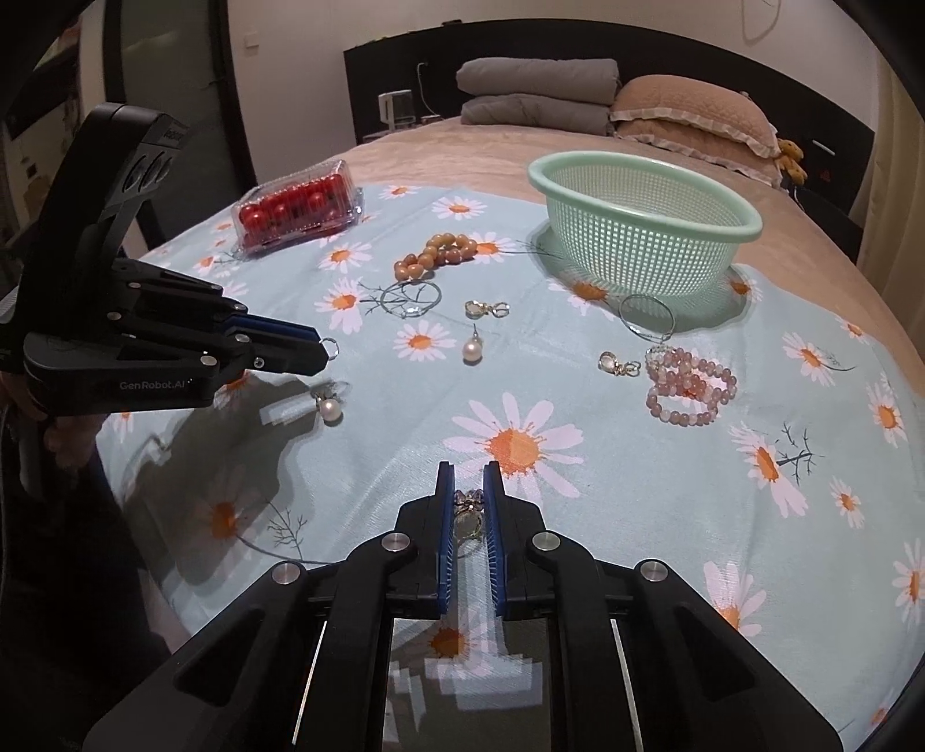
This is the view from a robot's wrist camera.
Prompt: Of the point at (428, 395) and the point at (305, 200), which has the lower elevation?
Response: The point at (428, 395).

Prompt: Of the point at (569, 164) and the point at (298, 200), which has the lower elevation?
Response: The point at (298, 200).

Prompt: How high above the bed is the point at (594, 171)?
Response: 5.8 cm.

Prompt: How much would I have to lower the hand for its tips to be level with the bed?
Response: 2.3 cm.

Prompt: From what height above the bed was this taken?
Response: 14.4 cm.

